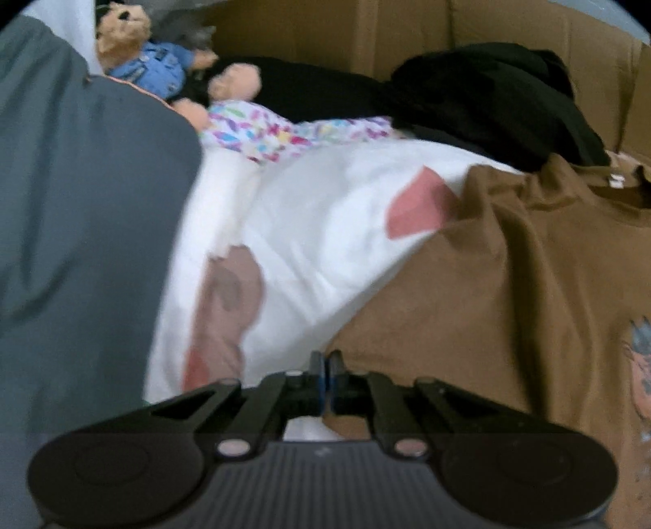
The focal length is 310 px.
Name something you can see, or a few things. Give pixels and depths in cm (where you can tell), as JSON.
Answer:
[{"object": "doll", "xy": [244, 114], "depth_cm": 31.9}, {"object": "grey garment", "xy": [81, 224], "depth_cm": 14.5}, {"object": "brown T-shirt", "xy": [509, 293], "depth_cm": 19.2}, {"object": "white patterned sheet", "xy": [325, 244], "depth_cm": 22.1}, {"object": "teddy bear", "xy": [142, 53]}]

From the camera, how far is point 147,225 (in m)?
0.19

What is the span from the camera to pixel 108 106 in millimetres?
166

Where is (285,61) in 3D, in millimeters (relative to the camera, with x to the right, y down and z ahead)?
(-57, -302, 373)

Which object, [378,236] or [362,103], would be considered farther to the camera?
[362,103]

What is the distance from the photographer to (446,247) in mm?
200

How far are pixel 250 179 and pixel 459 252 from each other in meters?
0.20

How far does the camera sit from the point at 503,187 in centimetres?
22.5

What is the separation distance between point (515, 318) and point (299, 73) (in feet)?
1.29

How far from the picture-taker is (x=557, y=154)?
24.7 centimetres

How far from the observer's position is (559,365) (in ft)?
0.52

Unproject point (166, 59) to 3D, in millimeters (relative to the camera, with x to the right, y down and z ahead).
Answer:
(-200, -268, 281)

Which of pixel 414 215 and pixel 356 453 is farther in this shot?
pixel 414 215

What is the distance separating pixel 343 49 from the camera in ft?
1.14

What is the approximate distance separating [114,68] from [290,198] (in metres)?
0.29

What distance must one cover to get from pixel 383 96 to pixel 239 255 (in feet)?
0.92

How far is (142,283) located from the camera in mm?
195

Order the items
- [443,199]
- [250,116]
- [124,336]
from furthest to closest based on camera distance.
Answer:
[250,116], [443,199], [124,336]
